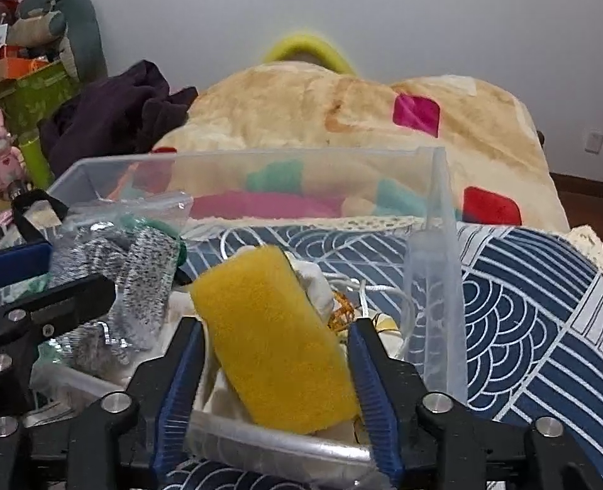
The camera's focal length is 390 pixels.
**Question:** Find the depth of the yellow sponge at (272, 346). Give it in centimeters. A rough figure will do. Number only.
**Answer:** 12

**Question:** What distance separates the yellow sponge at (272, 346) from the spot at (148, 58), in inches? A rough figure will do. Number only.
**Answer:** 67

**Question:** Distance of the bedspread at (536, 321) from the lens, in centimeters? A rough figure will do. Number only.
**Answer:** 18

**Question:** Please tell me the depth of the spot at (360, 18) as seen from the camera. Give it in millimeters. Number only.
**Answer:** 1239

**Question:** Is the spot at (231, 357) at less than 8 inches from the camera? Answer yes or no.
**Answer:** yes

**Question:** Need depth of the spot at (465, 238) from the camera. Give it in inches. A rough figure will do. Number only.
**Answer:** 9

